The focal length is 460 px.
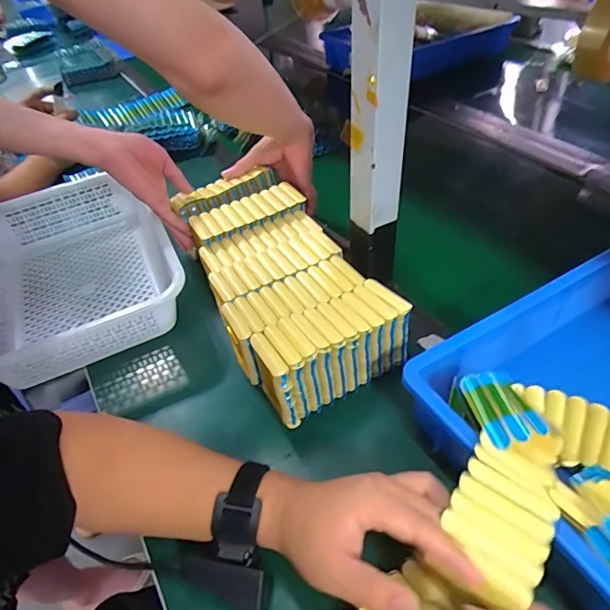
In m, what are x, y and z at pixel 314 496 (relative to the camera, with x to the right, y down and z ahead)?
(0.007, 0.142, 0.347)

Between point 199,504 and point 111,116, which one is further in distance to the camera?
point 111,116

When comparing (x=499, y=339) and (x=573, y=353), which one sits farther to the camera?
(x=573, y=353)

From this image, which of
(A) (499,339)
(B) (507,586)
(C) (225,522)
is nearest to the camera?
(B) (507,586)

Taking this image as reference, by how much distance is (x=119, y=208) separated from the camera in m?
0.753

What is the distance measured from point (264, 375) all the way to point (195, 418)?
0.092m

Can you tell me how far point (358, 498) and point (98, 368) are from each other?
37.3 centimetres

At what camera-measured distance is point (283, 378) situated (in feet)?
1.411

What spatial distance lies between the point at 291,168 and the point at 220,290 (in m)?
0.240

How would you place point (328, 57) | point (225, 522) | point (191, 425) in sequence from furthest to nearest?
point (328, 57) → point (191, 425) → point (225, 522)

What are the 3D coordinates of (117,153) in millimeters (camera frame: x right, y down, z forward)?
(-232, -187, 553)

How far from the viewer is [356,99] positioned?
45.2cm

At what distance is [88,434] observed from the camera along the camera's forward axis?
400 mm

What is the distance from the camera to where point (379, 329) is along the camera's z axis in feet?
1.506

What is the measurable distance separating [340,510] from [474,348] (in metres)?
0.210

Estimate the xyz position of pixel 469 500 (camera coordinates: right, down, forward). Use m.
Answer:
(0.114, 0.135, 0.328)

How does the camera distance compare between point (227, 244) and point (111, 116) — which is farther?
point (111, 116)

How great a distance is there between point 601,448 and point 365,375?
0.710 feet

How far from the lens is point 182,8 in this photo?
42.7 cm

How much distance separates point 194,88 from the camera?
1.286 ft

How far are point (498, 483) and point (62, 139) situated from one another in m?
0.557

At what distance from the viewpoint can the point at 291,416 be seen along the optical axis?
0.474 metres

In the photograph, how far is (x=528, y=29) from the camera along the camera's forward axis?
4.140 ft
